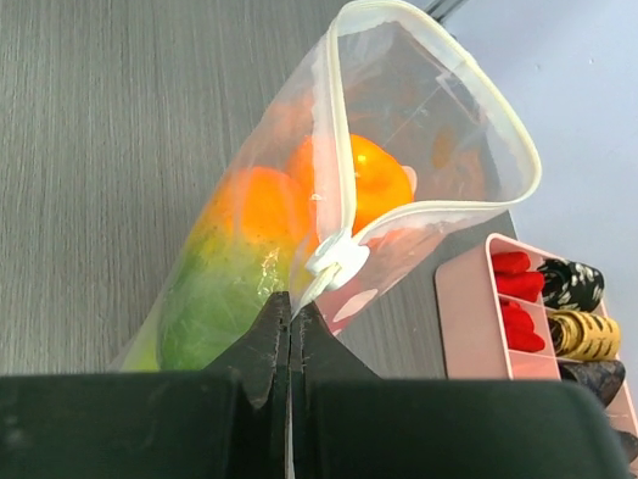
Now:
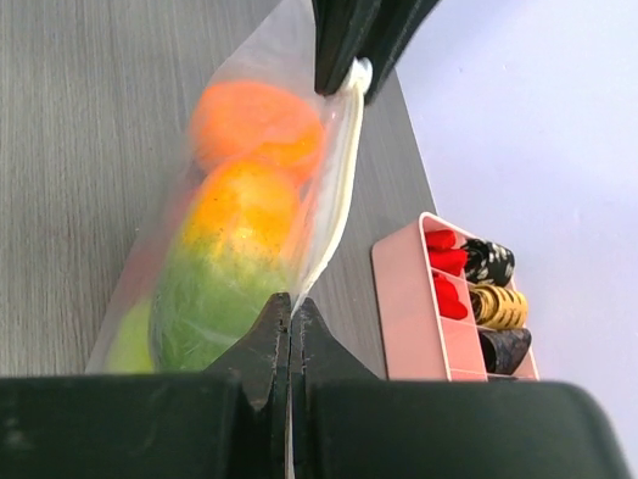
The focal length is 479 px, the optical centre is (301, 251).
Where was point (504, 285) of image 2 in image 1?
[591, 311]
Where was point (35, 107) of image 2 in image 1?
[79, 152]
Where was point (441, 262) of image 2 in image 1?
[512, 288]
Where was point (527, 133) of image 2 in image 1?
[619, 136]
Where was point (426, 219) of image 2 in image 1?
[495, 241]
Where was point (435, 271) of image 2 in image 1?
[505, 298]
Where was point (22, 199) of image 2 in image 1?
[63, 245]
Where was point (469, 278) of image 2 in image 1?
[548, 303]
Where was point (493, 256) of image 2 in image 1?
[577, 279]
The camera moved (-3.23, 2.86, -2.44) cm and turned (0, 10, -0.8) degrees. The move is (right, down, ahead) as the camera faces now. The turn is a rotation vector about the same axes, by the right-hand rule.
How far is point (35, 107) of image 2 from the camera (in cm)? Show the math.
Same point in image 1: (79, 152)
Lens distortion: small
With the camera's turn undone = (79, 152) rotated by (0, -10, 0.8) degrees = (-31, 138)
Shift in x = -31 − 35 = -66 px
Pixels from centre = -31 − 301 = -332 px
Depth = (focal length × move right − pixels from centre × move ahead) / shift = (479 × (-3.23) − (-332) × (-2.44)) / (-66) = (-1547.17 − 810.08) / (-66) = -2357.25 / (-66) = 35.7 cm
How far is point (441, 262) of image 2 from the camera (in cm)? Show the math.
Same point in image 1: (512, 288)
Lens distortion: small
With the camera's turn undone = (512, 288) rotated by (0, -10, 0.8) degrees = (418, 288)
Shift in y = 288 − 262 = 26 px
Pixels from centre = 288 − 251 = 37 px
Depth = (focal length × move down − pixels from centre × move ahead) / shift = (479 × 2.86 − 37 × (-2.44)) / 26 = (1369.94 − (-90.28)) / 26 = 1460.22 / 26 = 56.2 cm
